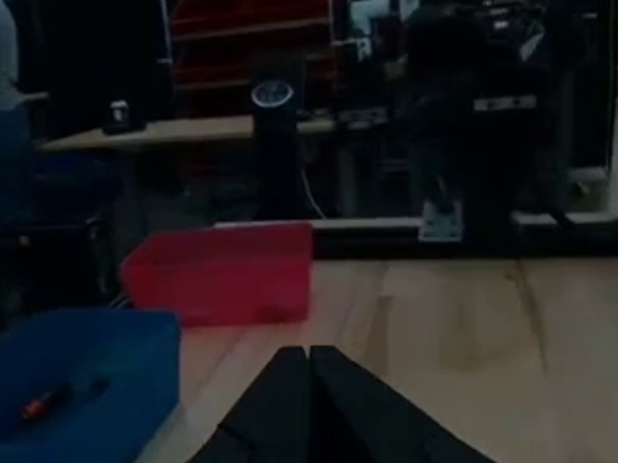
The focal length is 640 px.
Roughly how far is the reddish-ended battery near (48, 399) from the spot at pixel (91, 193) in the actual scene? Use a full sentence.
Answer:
In the real scene, the reddish-ended battery near (48, 399) and the spot at pixel (91, 193) are separated by 2.9 metres, point to point.
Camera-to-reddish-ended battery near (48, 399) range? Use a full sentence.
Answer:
The camera is separated from the reddish-ended battery near (48, 399) by 0.5 metres.
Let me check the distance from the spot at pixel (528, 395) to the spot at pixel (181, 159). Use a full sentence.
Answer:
As the crow flies, the spot at pixel (528, 395) to the spot at pixel (181, 159) is 3.7 metres.
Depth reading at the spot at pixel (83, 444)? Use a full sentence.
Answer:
The spot at pixel (83, 444) lies at roughly 0.3 metres from the camera.
